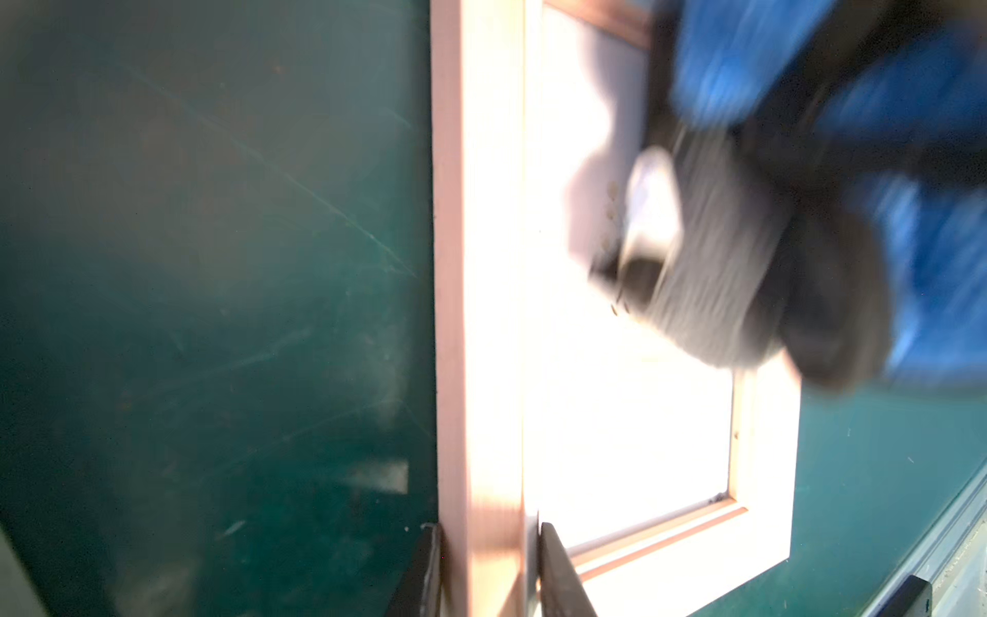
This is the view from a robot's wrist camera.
Relative to the end effector, the blue plush cloth located at (896, 104) falls on the right.
For the fingertips to be even with the blue plush cloth located at (896, 104), the arm must advance 0.3 inches.
